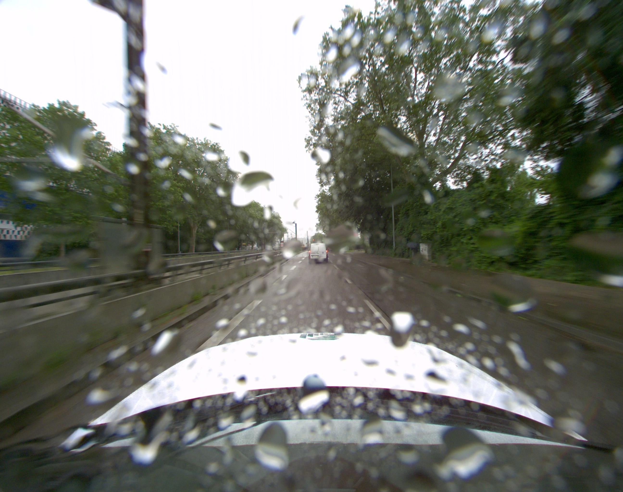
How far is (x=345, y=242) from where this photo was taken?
74232 mm

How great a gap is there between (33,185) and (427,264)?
3315 cm

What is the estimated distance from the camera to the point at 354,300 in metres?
6.42

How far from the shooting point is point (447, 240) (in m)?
15.6

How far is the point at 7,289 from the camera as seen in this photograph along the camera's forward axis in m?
8.30

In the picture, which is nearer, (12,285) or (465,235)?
(12,285)

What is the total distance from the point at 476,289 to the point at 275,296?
6252 mm

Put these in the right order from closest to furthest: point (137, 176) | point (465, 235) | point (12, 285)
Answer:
point (137, 176), point (12, 285), point (465, 235)

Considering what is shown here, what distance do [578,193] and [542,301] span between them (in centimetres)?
557

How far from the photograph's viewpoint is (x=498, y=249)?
1078 cm

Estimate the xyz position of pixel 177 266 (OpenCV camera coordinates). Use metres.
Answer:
(-3.15, 0.49, 5.29)

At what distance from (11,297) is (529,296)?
16.7 m

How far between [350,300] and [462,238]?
1050cm

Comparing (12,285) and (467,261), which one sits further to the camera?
(467,261)

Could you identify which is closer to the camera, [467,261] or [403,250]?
[467,261]

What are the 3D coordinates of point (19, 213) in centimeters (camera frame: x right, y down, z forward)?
(-2641, -273, 2080)

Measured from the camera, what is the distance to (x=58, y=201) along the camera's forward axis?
21.9m

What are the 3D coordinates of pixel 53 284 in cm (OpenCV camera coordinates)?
(-1104, 166, 980)

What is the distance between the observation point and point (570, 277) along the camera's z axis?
792 cm

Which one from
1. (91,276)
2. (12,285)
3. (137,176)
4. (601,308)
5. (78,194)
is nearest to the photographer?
(137,176)

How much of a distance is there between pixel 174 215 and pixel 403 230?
31.1m

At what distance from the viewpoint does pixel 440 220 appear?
14.9 meters

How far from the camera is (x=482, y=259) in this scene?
40.1ft
